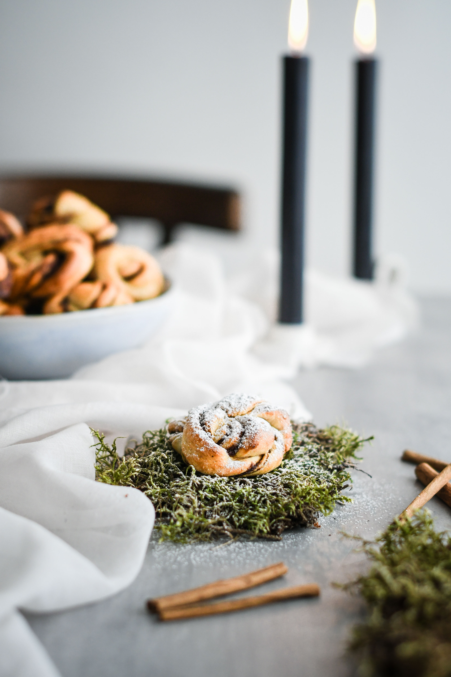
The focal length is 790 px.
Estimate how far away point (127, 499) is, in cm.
46.4
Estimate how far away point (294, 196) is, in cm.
76.8
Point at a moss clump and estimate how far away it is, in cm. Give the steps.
Pixel: (235, 496)
Edge pixels: (99, 480), (349, 480)
Span in pixels = 349 - 99 = 250 px
Real span ≈ 15.1 cm
Depth = focal length * real span / span in pixels = 790 * 15.1 / 250 = 47.7 cm
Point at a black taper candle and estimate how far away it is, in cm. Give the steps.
Pixel: (293, 188)
Edge pixels: (291, 322), (297, 56)
Span in pixels = sqrt((297 - 291)^2 + (322 - 56)^2) = 266 px
Real span ≈ 25.7 cm
Depth = focal length * real span / span in pixels = 790 * 25.7 / 266 = 76.3 cm
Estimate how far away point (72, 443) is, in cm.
51.7
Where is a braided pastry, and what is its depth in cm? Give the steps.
Pixel: (232, 436)
Edge pixels: (170, 439), (291, 435)
Span in pixels = sqrt((291 - 170)^2 + (439 - 435)^2) = 121 px
Real span ≈ 7.4 cm
Depth = focal length * real span / span in pixels = 790 * 7.4 / 121 = 48.3 cm
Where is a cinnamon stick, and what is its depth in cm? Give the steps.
Pixel: (239, 603)
Edge pixels: (159, 617), (319, 590)
Span in pixels = sqrt((319 - 159)^2 + (617 - 590)^2) = 162 px
Real span ≈ 8.3 cm
Depth = focal length * real span / span in pixels = 790 * 8.3 / 162 = 40.5 cm
